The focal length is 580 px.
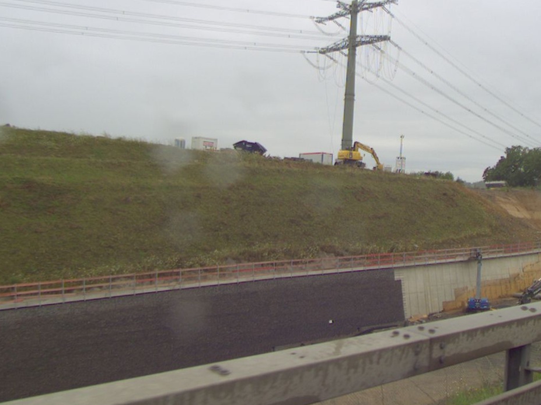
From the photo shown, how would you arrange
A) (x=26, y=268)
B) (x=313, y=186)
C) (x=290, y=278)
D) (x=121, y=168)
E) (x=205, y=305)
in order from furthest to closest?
(x=313, y=186) → (x=121, y=168) → (x=290, y=278) → (x=205, y=305) → (x=26, y=268)

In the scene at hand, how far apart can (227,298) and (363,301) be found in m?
15.0

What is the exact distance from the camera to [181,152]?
66868mm

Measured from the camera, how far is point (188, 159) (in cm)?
6607

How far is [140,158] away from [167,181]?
285 inches

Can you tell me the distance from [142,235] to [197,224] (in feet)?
18.9

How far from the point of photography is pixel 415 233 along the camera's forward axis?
224ft

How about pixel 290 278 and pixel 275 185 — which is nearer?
pixel 290 278

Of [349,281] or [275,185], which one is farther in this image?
[275,185]

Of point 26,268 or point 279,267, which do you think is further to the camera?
point 279,267

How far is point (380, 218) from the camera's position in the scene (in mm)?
67706

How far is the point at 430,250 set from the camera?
66.0m

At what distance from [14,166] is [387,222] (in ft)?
130

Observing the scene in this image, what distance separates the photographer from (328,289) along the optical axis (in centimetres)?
5183

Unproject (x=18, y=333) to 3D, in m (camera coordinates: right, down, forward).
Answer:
(-15.46, 7.78, 36.76)

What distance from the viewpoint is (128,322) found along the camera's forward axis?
134ft

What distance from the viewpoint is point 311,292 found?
5055cm

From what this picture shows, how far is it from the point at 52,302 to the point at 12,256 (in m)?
6.00

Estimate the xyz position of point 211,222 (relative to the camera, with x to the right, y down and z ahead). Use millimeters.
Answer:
(-5304, 1812, 53755)

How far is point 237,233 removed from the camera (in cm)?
5367

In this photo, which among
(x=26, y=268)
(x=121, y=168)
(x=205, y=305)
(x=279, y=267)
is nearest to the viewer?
(x=26, y=268)

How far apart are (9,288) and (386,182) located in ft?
170

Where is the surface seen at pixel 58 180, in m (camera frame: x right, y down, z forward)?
(-18.03, -1.82, 50.84)
